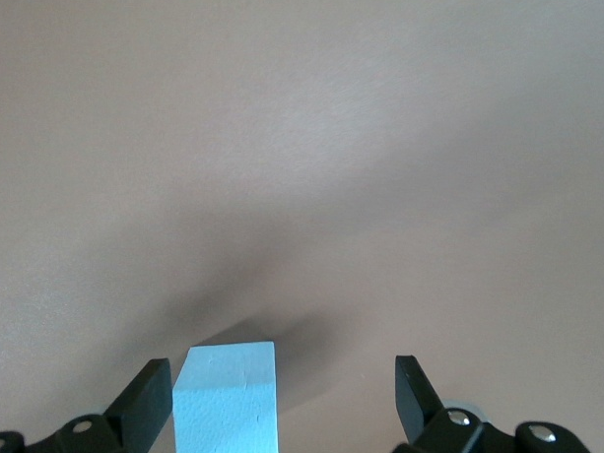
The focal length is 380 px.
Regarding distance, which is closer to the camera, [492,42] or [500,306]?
[492,42]

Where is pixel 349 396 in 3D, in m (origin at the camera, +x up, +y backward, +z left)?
(-0.128, -0.285, -0.036)

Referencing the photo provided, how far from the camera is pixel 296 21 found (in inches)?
9.93

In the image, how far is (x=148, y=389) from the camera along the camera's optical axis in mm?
129

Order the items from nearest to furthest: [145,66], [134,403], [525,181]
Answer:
[134,403] → [145,66] → [525,181]

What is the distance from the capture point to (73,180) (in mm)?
253

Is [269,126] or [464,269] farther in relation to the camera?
[464,269]

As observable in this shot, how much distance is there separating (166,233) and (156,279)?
33mm

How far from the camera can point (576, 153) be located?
27.7cm

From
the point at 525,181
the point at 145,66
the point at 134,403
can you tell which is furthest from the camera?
the point at 525,181

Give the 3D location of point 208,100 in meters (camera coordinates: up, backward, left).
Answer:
(0.084, -0.254, 0.062)

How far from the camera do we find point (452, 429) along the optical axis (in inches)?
3.90

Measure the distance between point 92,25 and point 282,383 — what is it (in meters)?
0.275

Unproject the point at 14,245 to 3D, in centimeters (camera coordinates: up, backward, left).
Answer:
(-1.3, -25.5, 19.2)

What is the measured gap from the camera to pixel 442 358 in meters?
0.287

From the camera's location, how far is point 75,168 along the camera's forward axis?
25.3 cm

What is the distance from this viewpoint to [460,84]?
0.869 feet

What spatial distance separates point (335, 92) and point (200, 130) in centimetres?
9.5

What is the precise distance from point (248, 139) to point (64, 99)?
0.121 metres

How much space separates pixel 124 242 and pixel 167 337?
73 mm

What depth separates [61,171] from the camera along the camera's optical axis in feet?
0.827

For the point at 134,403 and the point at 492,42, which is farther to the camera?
the point at 492,42

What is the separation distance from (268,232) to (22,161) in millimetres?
167
